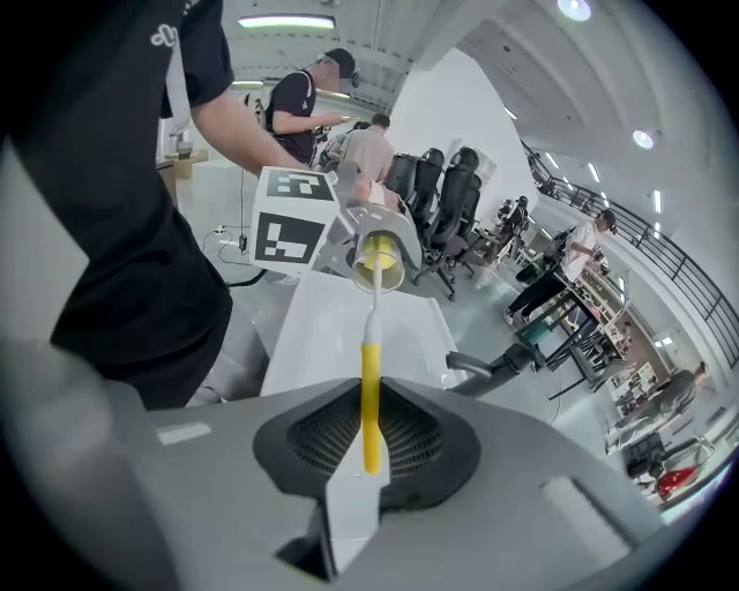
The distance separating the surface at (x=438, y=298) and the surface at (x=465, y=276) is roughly 0.89 meters.
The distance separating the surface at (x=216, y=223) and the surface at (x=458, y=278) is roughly 2.91 meters.
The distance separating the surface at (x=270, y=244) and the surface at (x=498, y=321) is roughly 2.07 meters.
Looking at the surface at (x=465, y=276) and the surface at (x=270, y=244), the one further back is the surface at (x=465, y=276).
